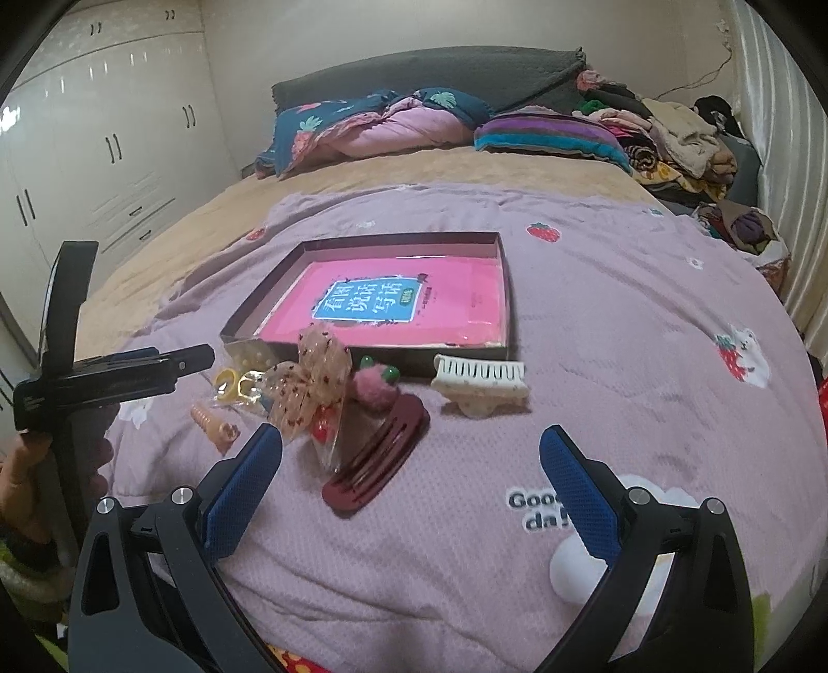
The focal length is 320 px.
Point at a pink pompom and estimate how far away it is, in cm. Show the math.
Location: (378, 396)
Edges: (362, 369), (385, 410)
Size in pixels = √((385 - 362)² + (410 - 369)²) = 47 px
Actual size ≈ 3.9 cm
Distance from the camera = focal length × actual size / size in pixels = 320 × 3.9 / 47 = 26.6 cm
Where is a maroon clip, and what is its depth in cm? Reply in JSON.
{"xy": [383, 454], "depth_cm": 22.9}
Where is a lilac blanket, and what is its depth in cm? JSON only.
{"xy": [656, 347], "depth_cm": 26.2}
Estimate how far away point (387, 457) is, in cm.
22.6
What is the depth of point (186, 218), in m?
1.125
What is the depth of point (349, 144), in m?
1.159
